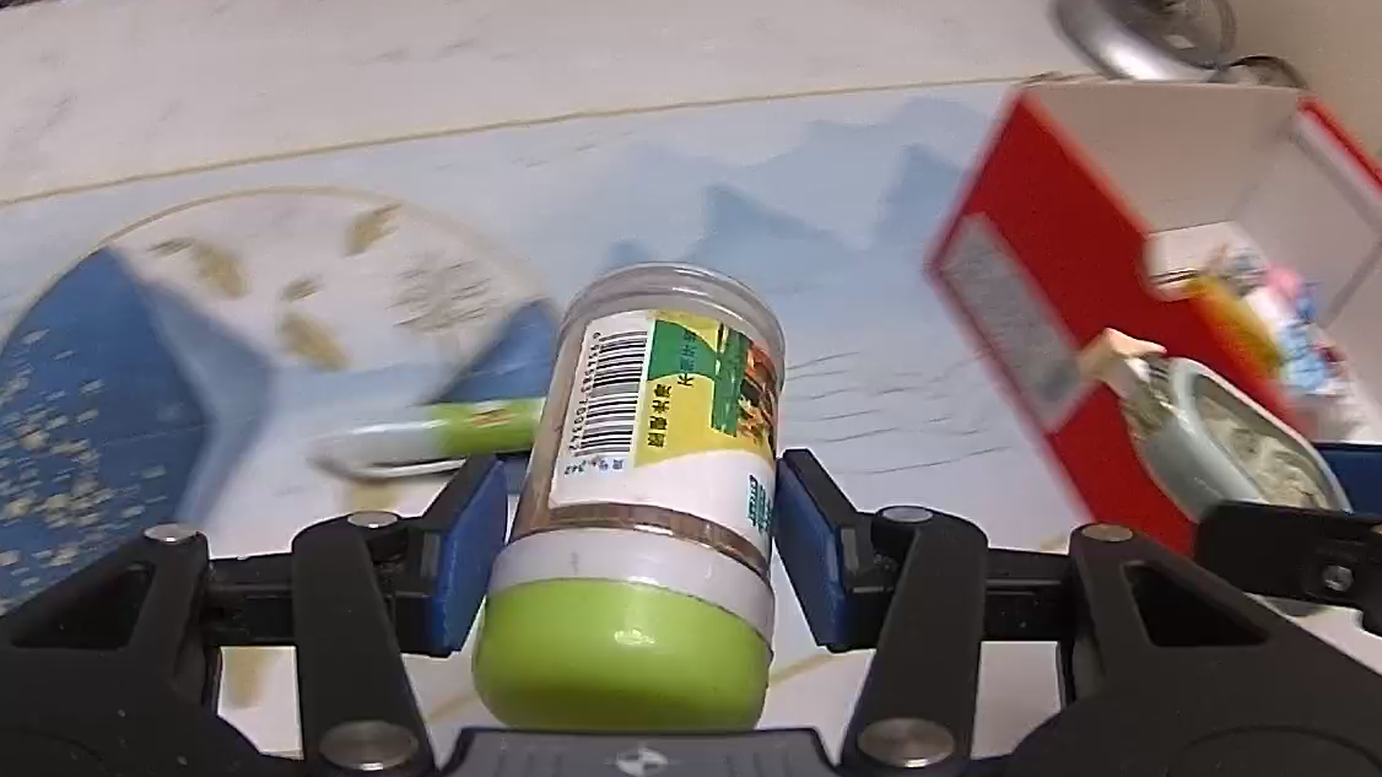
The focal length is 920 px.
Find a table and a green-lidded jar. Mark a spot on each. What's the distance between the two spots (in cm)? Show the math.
Table: at (404, 76), depth ≈ 46.6 cm
Green-lidded jar: at (649, 494), depth ≈ 12.7 cm
Gap in the image plane ≈ 17.8 cm
Depth gap = 46.6 − 12.7 = 33.9 cm
Straight-line distance = √(gap in the image plane² + depth gap²) = √(17.8² + 33.9²) = 38.3 cm
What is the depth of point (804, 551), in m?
0.122
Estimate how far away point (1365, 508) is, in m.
0.174
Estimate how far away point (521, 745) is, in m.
0.060
